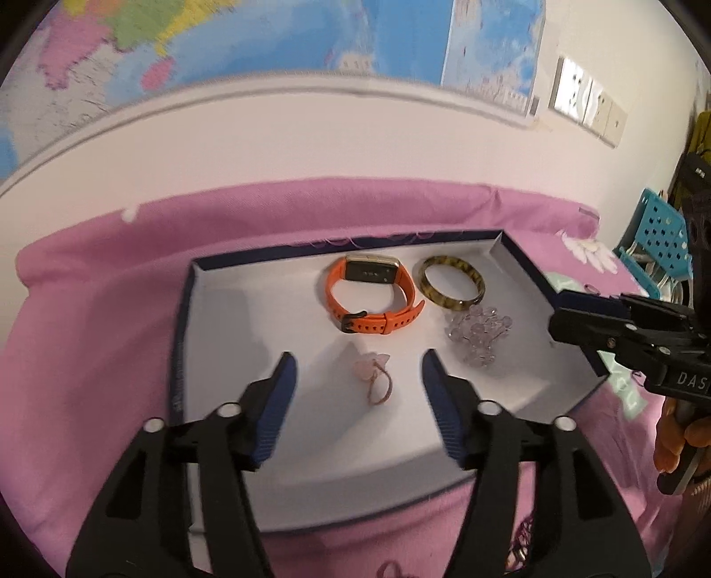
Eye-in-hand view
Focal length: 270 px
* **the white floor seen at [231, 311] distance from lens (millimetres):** 184
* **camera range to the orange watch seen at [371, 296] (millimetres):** 211
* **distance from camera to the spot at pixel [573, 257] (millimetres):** 298
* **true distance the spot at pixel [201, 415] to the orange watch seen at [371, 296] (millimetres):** 148
